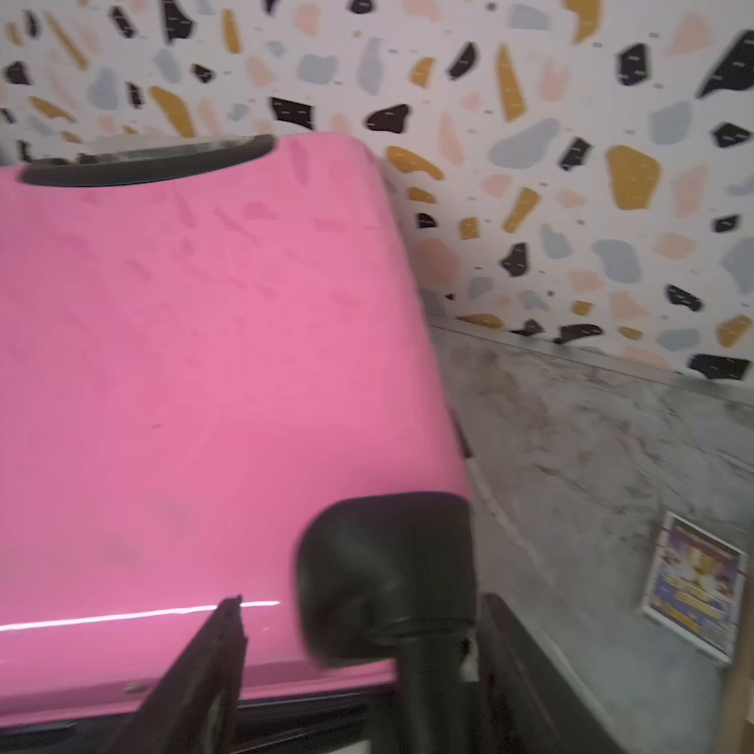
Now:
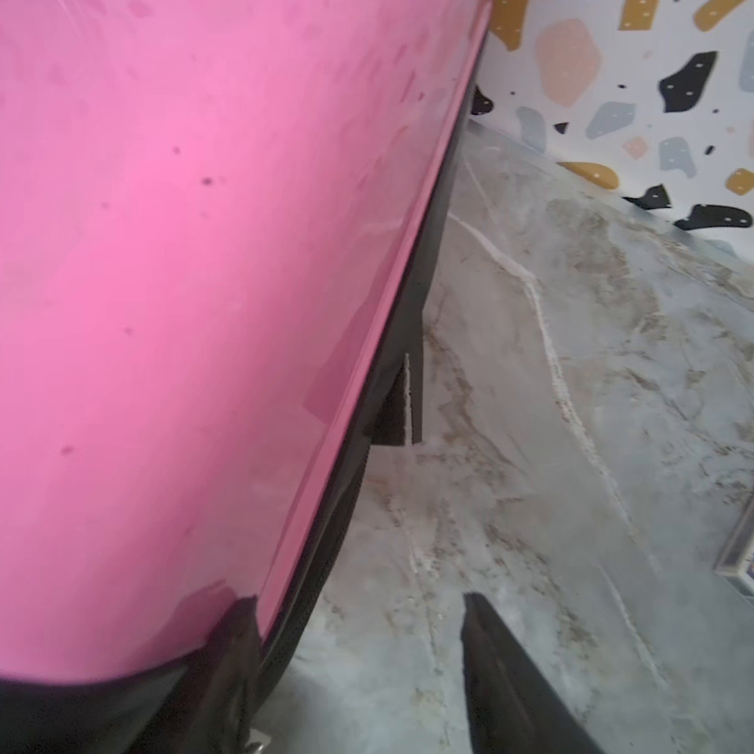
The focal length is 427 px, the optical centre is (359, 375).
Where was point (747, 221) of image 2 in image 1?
[599, 330]
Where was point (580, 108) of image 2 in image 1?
[457, 283]
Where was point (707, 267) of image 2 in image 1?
[579, 370]
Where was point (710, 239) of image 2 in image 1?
[581, 346]
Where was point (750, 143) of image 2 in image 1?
[573, 286]
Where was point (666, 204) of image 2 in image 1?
[540, 330]
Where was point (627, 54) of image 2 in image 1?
[472, 251]
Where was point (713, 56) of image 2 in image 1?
[524, 244]
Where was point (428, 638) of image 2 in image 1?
hidden
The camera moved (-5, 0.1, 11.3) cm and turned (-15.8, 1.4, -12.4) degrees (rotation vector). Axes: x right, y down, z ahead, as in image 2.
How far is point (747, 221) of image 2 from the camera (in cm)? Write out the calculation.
Match in image 1: (599, 330)
Lens distortion: small, but non-square pixels can throw off triangulation
Depth ≈ 37.1 cm
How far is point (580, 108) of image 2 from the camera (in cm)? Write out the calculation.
Match in image 1: (457, 283)
Lens distortion: small, but non-square pixels can throw off triangulation
Depth ≈ 37.8 cm
